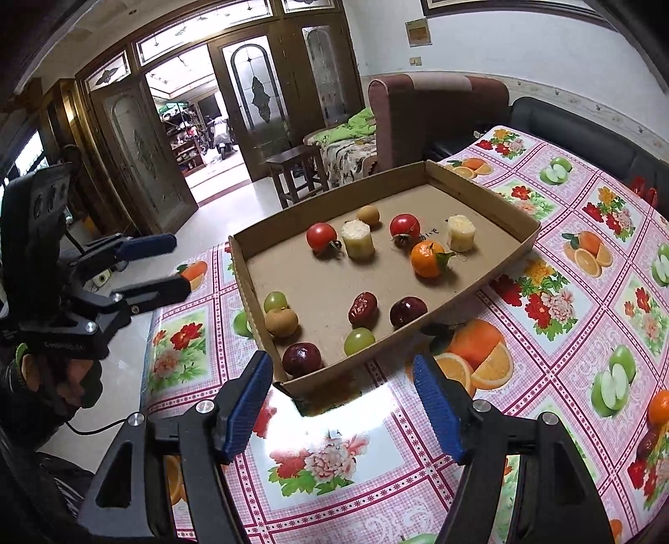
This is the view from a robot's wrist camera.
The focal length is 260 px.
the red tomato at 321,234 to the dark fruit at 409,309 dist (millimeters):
128
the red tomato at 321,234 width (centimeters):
3.2
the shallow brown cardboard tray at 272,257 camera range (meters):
0.302
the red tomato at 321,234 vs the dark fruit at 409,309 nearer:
dark fruit
